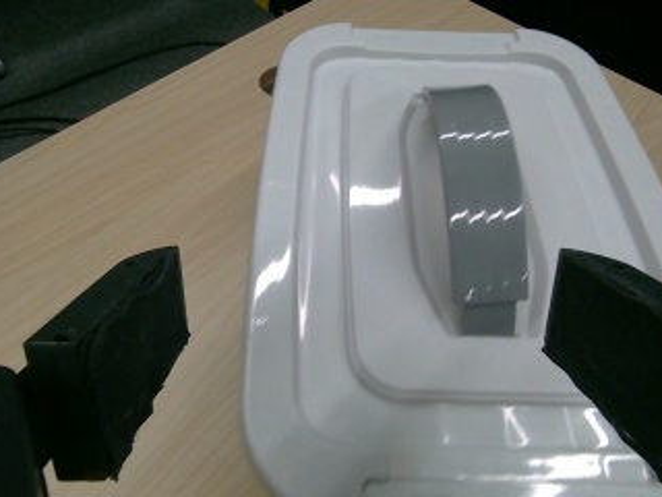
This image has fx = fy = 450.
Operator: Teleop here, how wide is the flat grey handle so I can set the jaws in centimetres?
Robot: 2.7 centimetres
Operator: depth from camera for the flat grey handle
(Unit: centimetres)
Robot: 15.8 centimetres
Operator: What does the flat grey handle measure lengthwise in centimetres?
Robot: 9.6 centimetres
